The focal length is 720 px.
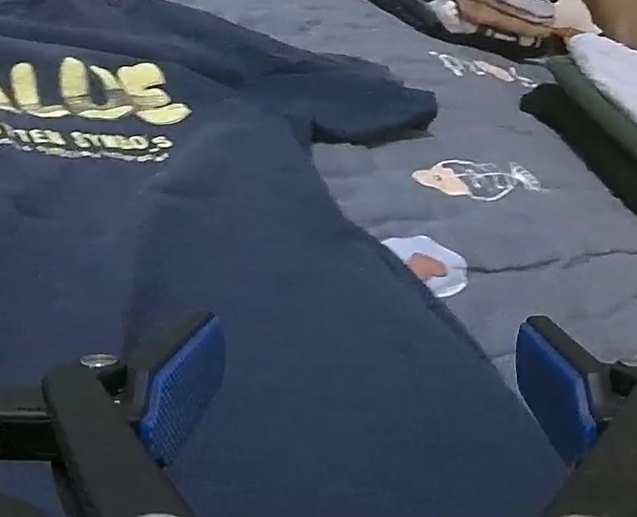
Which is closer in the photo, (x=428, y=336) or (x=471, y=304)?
(x=428, y=336)

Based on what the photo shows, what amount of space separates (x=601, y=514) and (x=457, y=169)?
0.530 m

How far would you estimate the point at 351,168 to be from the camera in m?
0.526

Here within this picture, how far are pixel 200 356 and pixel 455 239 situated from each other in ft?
1.227

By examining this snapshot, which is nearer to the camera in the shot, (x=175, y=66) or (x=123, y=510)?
(x=123, y=510)

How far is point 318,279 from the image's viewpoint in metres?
0.365

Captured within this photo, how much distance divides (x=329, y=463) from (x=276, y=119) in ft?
0.890

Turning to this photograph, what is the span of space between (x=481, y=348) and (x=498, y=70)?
0.619 meters

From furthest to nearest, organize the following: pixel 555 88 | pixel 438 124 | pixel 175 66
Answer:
pixel 555 88 > pixel 438 124 > pixel 175 66

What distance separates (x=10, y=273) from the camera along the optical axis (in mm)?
293

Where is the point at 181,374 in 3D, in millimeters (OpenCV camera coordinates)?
(-23, 20, 117)

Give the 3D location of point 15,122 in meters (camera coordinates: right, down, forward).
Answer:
(-0.179, -0.074, 0.389)

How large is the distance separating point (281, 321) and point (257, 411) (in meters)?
0.059

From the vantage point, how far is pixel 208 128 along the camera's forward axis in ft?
1.507

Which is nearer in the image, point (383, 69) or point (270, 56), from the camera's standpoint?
point (270, 56)

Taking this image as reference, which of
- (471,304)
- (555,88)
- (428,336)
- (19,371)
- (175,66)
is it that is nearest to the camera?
(19,371)

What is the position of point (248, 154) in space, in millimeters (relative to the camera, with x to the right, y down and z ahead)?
(-42, -62, 431)

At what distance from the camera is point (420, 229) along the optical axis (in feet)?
1.569

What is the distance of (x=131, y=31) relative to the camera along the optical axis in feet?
1.817

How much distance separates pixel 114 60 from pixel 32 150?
0.495 feet

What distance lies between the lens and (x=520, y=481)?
287 millimetres

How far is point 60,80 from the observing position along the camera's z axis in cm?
44.9

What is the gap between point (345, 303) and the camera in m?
0.356
